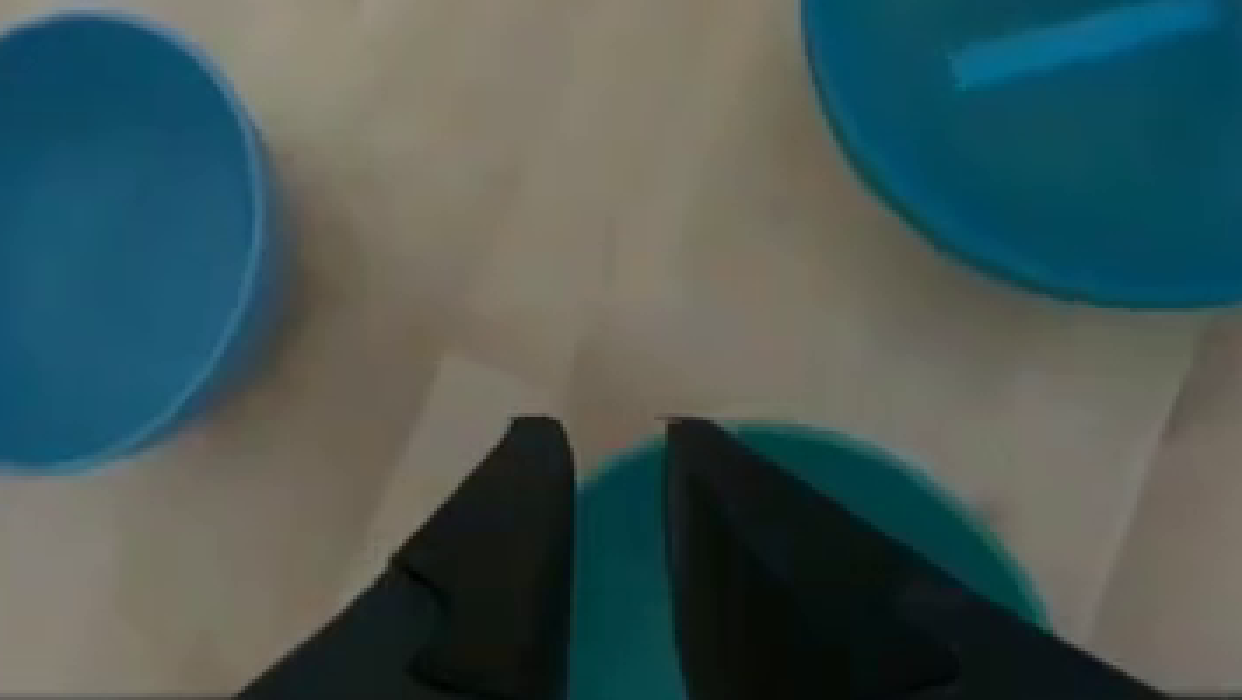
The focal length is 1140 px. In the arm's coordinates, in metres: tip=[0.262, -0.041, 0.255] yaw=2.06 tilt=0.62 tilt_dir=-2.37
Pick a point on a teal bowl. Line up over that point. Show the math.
Teal bowl: at (627, 687)
Spot straight below the gripper: (726, 534)
Error right in the image: about -0.029 m
Error up in the image: about -0.044 m
Image right, in the arm's axes = (cos(yaw), sin(yaw)) = (cos(2.06), sin(2.06)) = (-0.470, 0.883)
Image up, in the arm's axes = (-sin(yaw), cos(yaw)) = (-0.883, -0.470)
Move = error right * image right + error up * image up = -0.029 * (-0.470, 0.883) + (-0.044) * (-0.883, -0.470) = (0.052, -0.005) m
New position = tip + move = (0.262, -0.041) + (0.052, -0.005) = (0.314, -0.046) m
Distance to move = sqrt(0.052^2 + (-0.005)^2) = 0.052 m
Lined up before the move (within 0.02 m)? 0.052 >= 0.02, so no
